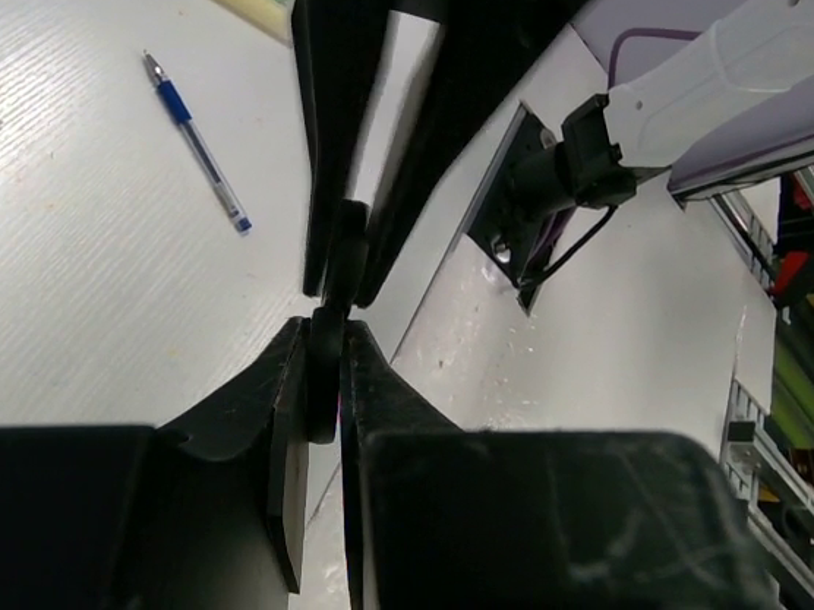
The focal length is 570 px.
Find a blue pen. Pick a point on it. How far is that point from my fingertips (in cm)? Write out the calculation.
Where the fingertips would meet: at (327, 329), depth ≈ 14.9 cm
Blue pen: at (167, 94), depth ≈ 38.1 cm
Forward = object depth − fingertip depth = 38.1 − 14.9 = 23.2 cm
Right of the fingertips ≈ -11.6 cm
Down from the fingertips ≈ -13.2 cm
Distance = √(forward² + right² + down²) = √(23.2² + (-11.6)² + (-13.2)²) = 29.1 cm
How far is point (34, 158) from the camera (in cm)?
32.9
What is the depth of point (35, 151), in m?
0.330
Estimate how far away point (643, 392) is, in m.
0.652
